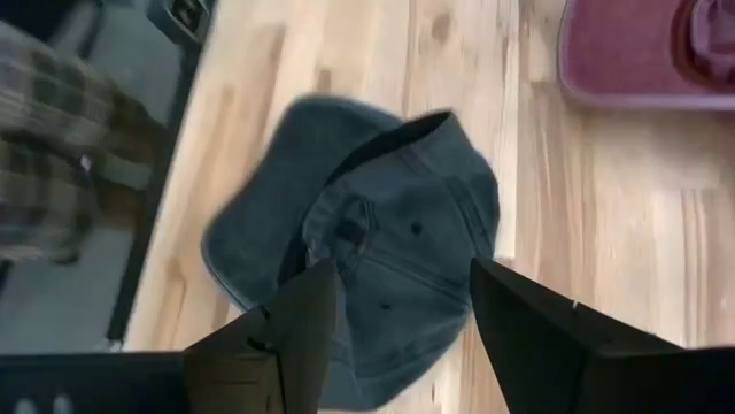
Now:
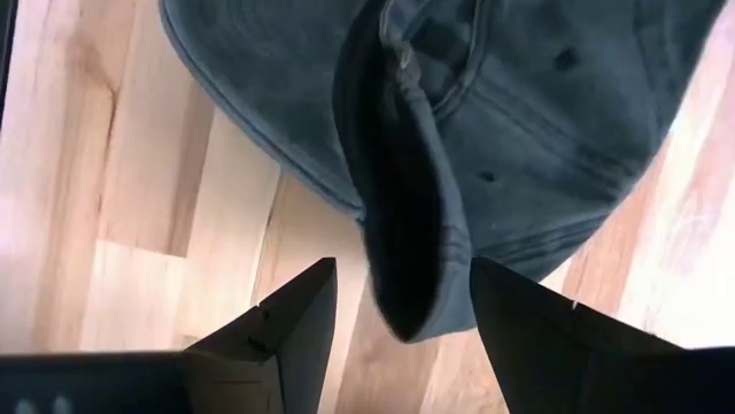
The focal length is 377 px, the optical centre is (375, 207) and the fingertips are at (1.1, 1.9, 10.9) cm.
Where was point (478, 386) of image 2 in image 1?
out of view
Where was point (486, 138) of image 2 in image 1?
[380, 282]
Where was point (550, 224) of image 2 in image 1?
[425, 333]
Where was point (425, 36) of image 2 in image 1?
[340, 229]
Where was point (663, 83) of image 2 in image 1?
[478, 232]
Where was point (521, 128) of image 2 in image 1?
[401, 272]
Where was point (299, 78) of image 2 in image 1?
[263, 264]
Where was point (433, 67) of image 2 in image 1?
[345, 245]
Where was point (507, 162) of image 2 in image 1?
[396, 296]
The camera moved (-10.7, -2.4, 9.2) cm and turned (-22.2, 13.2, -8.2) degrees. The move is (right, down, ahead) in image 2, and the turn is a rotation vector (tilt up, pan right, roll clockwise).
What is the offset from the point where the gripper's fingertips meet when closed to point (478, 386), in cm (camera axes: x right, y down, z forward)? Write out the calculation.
In image 1: out of view, so can't triangulate
Depth by eye: about 19.0 cm
Right of the camera = (x - centre x) * depth / focal length = (478 - 375) * 19.0 / 377 = 5.2 cm
Down from the camera = (y - centre y) * depth / focal length = (386 - 207) * 19.0 / 377 = 9.0 cm
From the fingertips = (right, down, depth) - fingertips = (5.2, 9.0, 19.0) - (1.1, 1.9, 10.9) = (4.1, 7.1, 8.1) cm
If I closed now, would that point be between the fingertips? no
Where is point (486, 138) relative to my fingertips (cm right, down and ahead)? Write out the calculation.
In image 1: (380, 282)
Lens distortion: small
Without the rotation = (380, 282) rotated by (22.2, -13.2, 8.2) degrees = (291, 127)
Shift in x = 291 - 486 = -195 px
Pixels from centre = 291 - 375 = -84 px
Depth = (focal length * move right - pixels from centre * move ahead) / shift = (377 * (-10.7) - (-84) * 9.2) / (-195) = (-4033.9 - (-772.8)) / (-195) = -3261.1 / (-195) = 16.7 cm
Right of the camera = (x - centre x) * depth / focal length = (486 - 375) * 16.7 / 377 = 4.9 cm
Down from the camera = (y - centre y) * depth / focal length = (138 - 207) * 16.7 / 377 = -3.1 cm
From the fingertips = (right, down, depth) - fingertips = (4.9, -3.1, 16.7) - (1.1, 1.9, 10.9) = (3.8, -5.0, 5.8) cm
If I closed now, would that point be between the fingertips? no
